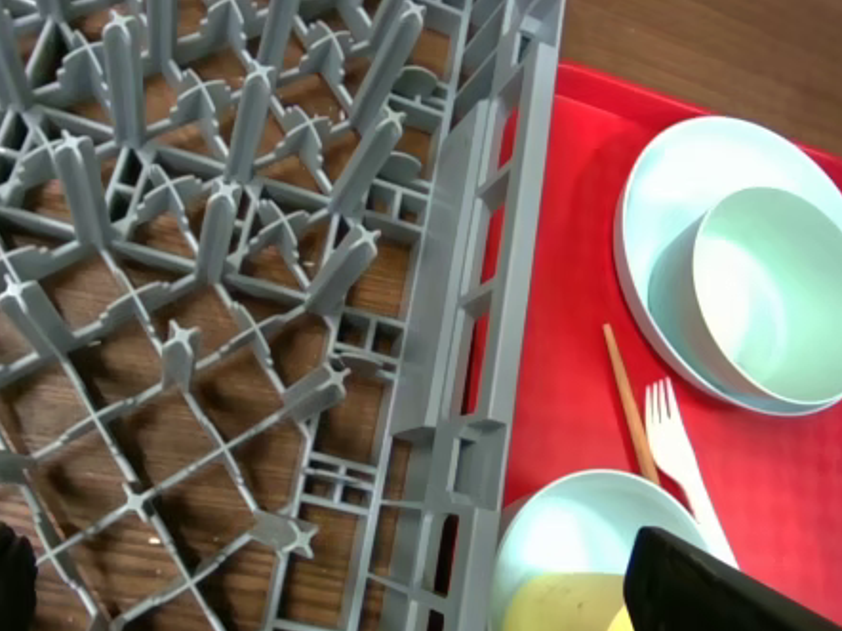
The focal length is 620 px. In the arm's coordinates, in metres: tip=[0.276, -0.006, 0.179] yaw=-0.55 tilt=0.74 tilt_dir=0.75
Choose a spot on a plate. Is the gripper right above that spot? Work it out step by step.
Plate: pixel (656, 206)
Where the gripper would land: (225, 521)
Offset right in the image ≈ 0.245 m
Offset up in the image ≈ 0.181 m
Image right, in the arm's axes = (cos(yaw), sin(yaw)) = (cos(-0.55), sin(-0.55)) = (0.853, -0.523)
Image up, in the arm's axes = (-sin(yaw), cos(yaw)) = (0.523, 0.853)
Move = offset right * image right + offset up * image up = 0.245 * (0.853, -0.523) + 0.181 * (0.523, 0.853) = (0.304, 0.026) m
New position = tip + move = (0.276, -0.006) + (0.304, 0.026) = (0.580, 0.020) m
Length of the move = sqrt(0.304^2 + 0.026^2) = 0.305 m
Lined up (within 0.02 m)? 0.305 >= 0.02, so no
